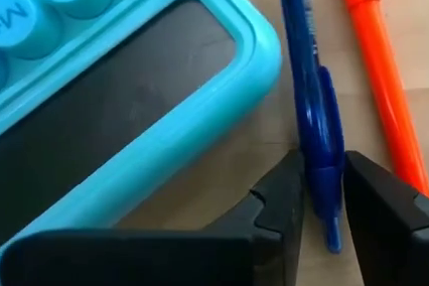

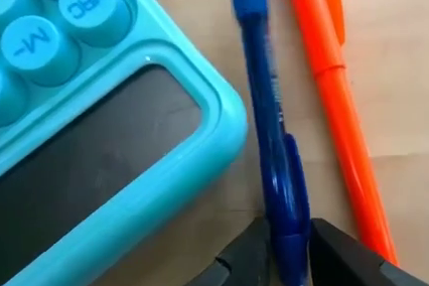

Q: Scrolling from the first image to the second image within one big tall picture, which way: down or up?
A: up
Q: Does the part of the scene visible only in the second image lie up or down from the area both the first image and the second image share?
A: up
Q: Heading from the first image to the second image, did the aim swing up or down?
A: up
